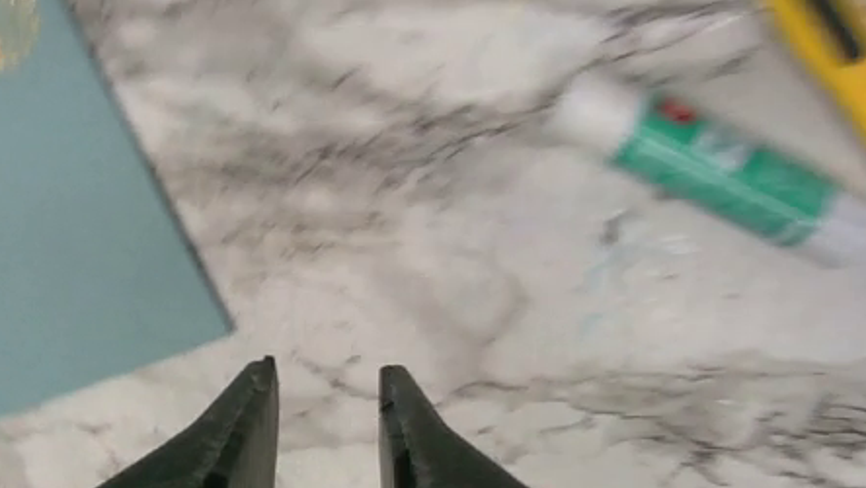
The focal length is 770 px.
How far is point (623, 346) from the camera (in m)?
0.213
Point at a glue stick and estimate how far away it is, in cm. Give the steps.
Position in the image: (646, 131)
Endpoints: (698, 204), (735, 128)
Size in the image = √((735 − 698)² + (204 − 128)²) = 85 px
Real size ≈ 1.9 cm
Depth = focal length × real size / size in the image = 770 × 1.9 / 85 = 17.2 cm
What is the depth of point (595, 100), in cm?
17.7
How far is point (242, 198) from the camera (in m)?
0.218
